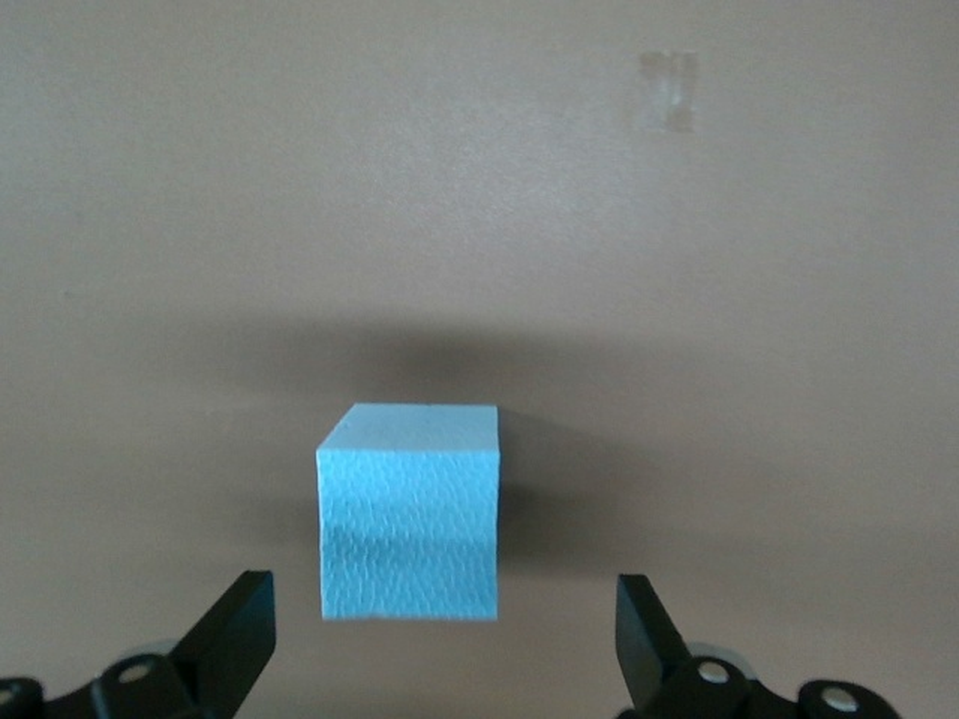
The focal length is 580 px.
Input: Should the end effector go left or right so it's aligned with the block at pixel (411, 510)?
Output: left
